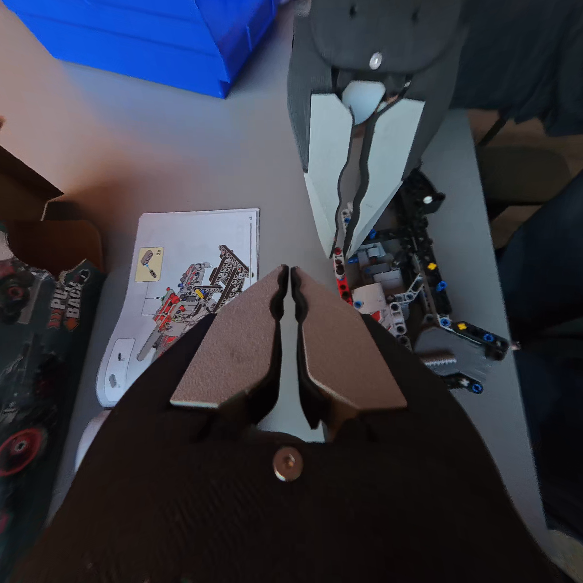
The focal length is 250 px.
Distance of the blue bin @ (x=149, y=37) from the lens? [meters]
About 0.269 m.
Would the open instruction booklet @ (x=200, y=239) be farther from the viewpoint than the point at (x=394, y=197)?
Yes.
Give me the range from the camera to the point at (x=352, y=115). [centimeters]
About 14.4 cm.
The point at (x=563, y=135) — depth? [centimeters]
About 28.8 cm.
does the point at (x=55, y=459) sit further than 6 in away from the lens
Yes.
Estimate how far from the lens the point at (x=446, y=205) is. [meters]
About 0.261 m.
